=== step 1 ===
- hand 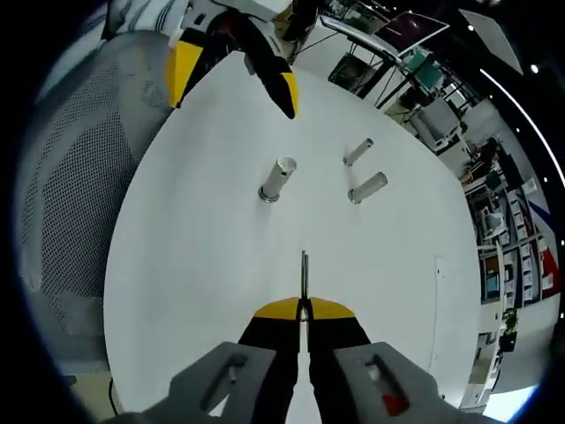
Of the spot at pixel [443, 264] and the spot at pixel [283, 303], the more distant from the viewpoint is the spot at pixel [443, 264].
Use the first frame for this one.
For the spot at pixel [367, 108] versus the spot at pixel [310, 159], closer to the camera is the spot at pixel [310, 159].
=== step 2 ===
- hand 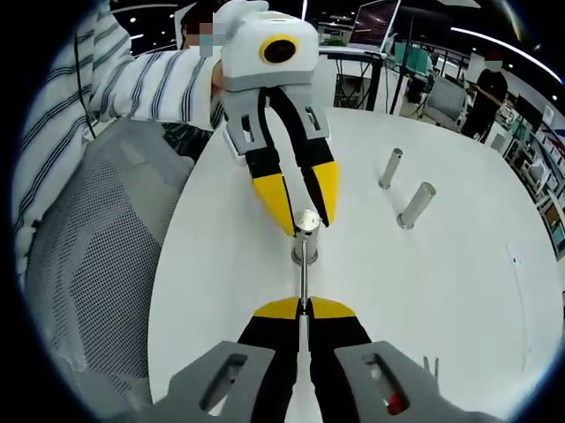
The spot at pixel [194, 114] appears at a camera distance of 0.170 m.
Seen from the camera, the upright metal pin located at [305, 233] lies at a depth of 0.135 m.
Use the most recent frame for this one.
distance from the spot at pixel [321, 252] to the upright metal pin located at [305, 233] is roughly 0.065 m
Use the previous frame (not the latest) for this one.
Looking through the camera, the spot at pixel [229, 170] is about 0.218 m away.
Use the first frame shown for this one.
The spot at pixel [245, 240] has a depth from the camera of 0.197 m.
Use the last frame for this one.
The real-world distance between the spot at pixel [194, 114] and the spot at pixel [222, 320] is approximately 0.222 m.
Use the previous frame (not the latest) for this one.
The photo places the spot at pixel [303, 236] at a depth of 0.227 m.
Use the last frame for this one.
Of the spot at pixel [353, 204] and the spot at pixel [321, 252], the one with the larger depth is the spot at pixel [353, 204].
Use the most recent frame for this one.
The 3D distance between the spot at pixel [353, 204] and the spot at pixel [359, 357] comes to 0.202 m.
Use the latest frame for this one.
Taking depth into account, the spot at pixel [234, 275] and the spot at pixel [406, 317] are 0.182 m apart.
